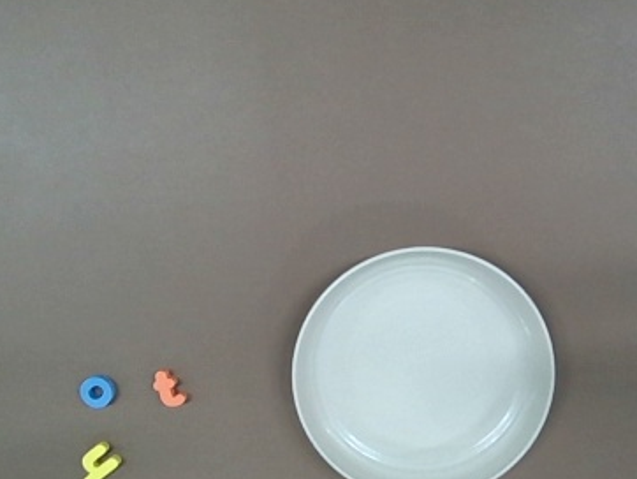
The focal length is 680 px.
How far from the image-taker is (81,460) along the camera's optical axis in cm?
55.7

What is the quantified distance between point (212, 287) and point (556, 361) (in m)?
0.27

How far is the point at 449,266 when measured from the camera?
0.51 m

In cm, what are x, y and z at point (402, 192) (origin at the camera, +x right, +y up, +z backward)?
(6.4, 3.5, -51.3)

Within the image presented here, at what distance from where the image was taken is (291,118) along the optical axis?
0.52m

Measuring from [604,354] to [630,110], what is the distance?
189 mm

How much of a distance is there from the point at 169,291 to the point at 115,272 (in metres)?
0.04

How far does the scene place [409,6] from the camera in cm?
49.9

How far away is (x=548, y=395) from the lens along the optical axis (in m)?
0.50

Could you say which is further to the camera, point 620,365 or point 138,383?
point 138,383

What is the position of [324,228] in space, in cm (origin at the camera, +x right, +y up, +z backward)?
(0.6, 0.8, -52.1)

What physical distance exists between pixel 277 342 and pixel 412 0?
276mm

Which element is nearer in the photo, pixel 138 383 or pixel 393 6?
pixel 393 6

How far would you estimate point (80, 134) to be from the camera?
0.53 metres

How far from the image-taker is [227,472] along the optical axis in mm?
548

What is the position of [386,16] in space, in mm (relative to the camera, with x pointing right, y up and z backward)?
(50, 163, -501)

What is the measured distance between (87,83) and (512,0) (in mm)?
320

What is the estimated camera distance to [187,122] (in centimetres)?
52.2

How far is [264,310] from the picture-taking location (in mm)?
532

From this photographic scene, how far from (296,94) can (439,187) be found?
0.416 ft
